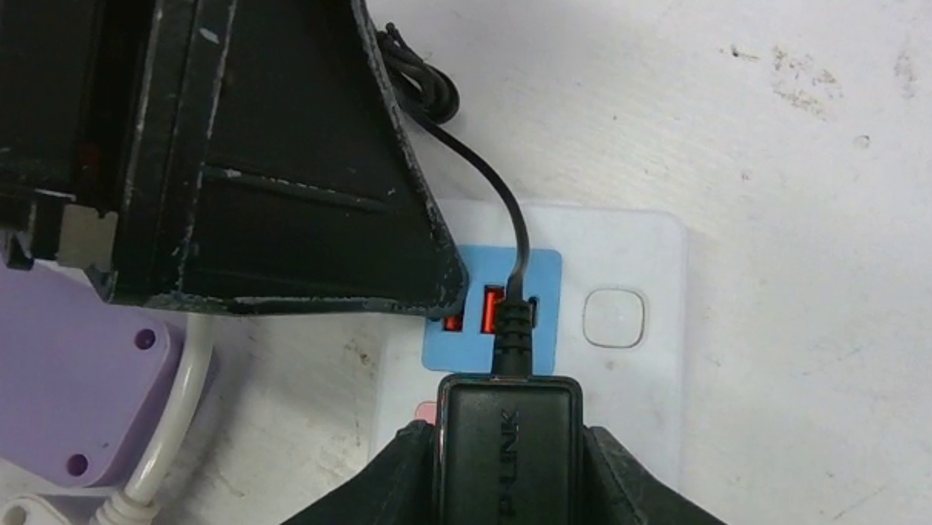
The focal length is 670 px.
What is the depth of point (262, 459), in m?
0.199
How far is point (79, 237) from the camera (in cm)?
9.4
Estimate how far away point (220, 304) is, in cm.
12.0
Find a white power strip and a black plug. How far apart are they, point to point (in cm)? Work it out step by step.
White power strip: at (617, 313), depth ≈ 16.6 cm
Black plug: at (508, 474), depth ≈ 11.6 cm
Gap across the image ≈ 4.1 cm
Depth gap = 16.6 − 11.6 = 5.0 cm
Total distance = √(gap across the image² + depth gap²) = √(4.1² + 5.0²) = 6.5 cm
